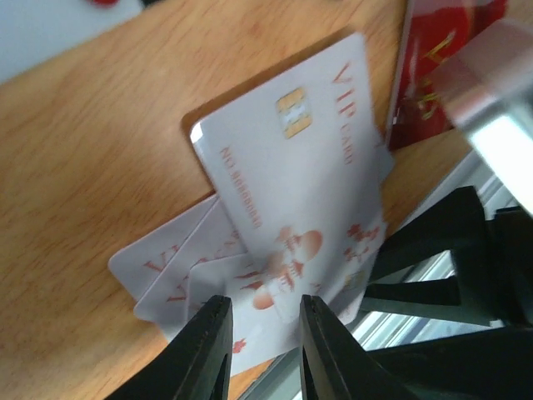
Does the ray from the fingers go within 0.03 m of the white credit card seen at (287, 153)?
No.

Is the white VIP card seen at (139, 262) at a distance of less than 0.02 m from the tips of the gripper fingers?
No.

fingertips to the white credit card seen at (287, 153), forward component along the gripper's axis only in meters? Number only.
0.016

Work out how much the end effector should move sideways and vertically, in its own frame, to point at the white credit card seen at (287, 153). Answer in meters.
0.006 right and 0.043 up

